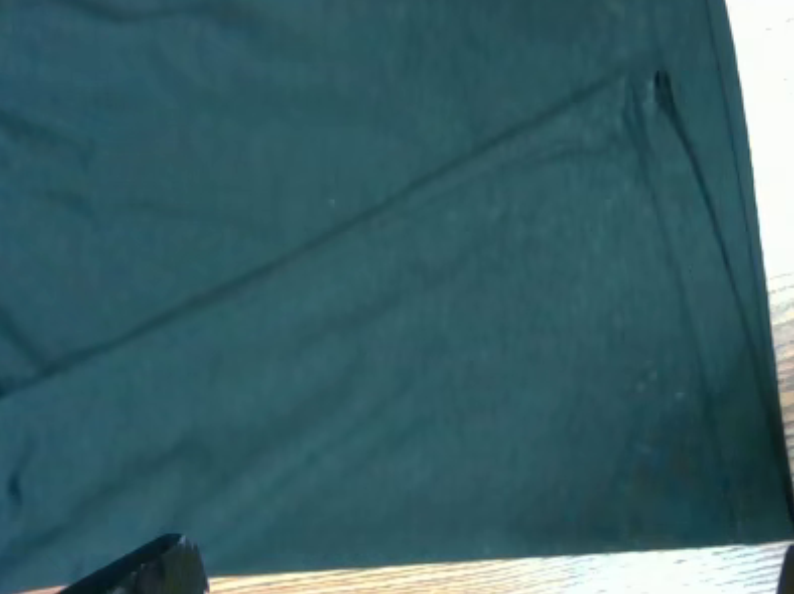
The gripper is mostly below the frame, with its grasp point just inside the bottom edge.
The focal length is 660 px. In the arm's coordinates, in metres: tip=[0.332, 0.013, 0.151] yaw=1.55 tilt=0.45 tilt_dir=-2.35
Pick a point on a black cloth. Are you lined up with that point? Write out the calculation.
Black cloth: at (309, 305)
Going straight down, the gripper lands at: (636, 377)
Gap right in the picture: about -0.147 m
Gap up in the picture: about 0.023 m
Picture right, in the arm's axes = (cos(yaw), sin(yaw)) = (cos(1.55), sin(1.55)) = (0.021, 1.000)
Picture up, in the arm's axes = (-sin(yaw), cos(yaw)) = (-1.000, 0.021)
Move = gap right * picture right + gap up * picture up = -0.147 * (0.021, 1.000) + 0.023 * (-1.000, 0.021) = (-0.026, -0.147) m
Target = tip + move = (0.332, 0.013) + (-0.026, -0.147) = (0.306, -0.134) m
Distance to move = sqrt((-0.026)^2 + (-0.147)^2) = 0.149 m
Lined up (within 0.02 m)? 0.149 >= 0.02, so no
